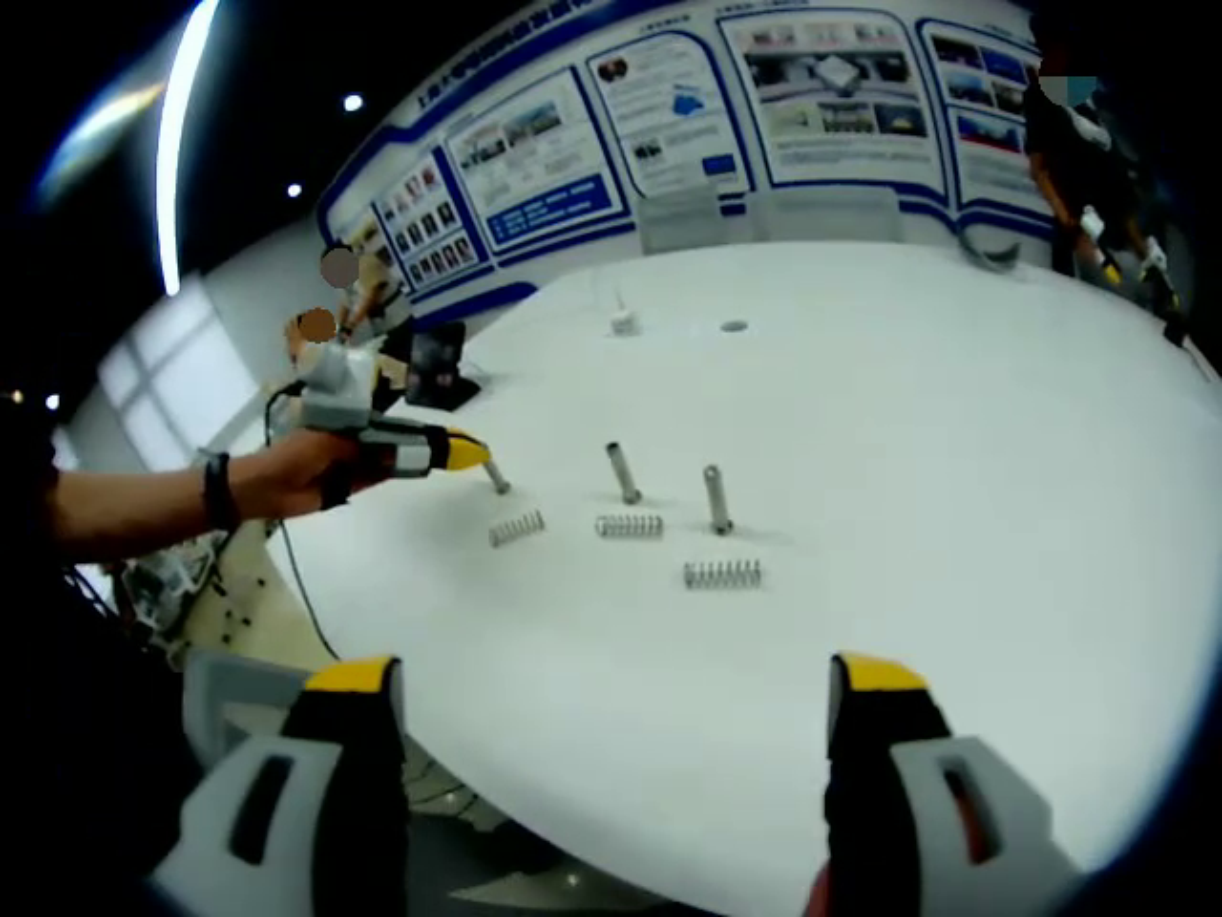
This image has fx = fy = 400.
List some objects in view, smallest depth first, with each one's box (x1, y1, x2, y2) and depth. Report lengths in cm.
1. metal spring: [684, 560, 762, 588], 24.8 cm
2. metal cylindrical rod: [705, 464, 733, 535], 27.8 cm
3. metal spring: [596, 514, 664, 539], 31.0 cm
4. metal cylindrical rod: [605, 443, 642, 504], 32.9 cm
5. metal spring: [489, 510, 544, 548], 35.4 cm
6. black electronic device: [405, 323, 481, 411], 64.6 cm

